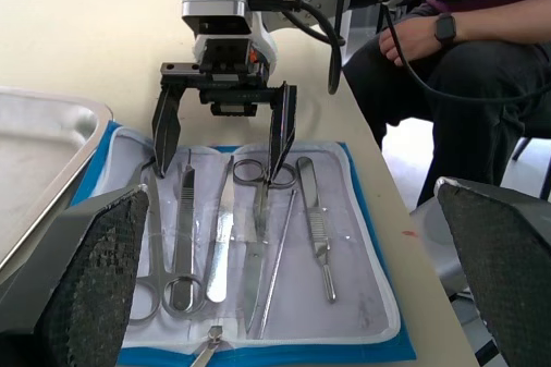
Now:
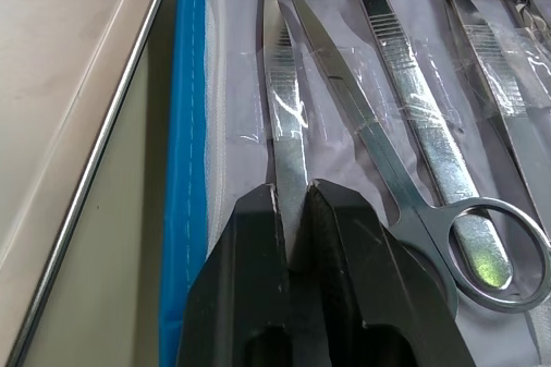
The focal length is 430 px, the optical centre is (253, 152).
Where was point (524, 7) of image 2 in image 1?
[265, 193]
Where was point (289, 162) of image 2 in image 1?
hidden
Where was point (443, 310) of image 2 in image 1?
on the gripper
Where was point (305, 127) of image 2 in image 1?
hidden
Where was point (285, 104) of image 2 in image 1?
hidden
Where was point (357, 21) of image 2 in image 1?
[180, 192]
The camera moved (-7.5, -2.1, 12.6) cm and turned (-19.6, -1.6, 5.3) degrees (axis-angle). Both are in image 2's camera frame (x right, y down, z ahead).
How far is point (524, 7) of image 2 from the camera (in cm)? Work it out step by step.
In image 1: (265, 193)
Lens distortion: small
With the camera's turn undone = (265, 193) rotated by (19.6, 1.6, -5.3) degrees = (274, 42)
Shift in x = 274 - 524 = -250 px
Pixels from centre = 274 - 253 = 21 px
Depth = (focal length * move right - pixels from centre * move ahead) / shift = (430 * (-7.5) - 21 * 12.6) / (-250) = (-3225 - 264.6) / (-250) = -3489.6 / (-250) = 14.0 cm
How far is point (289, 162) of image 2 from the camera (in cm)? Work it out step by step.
In image 1: hidden, so can't triangulate
Depth by eye ≈ 10.8 cm
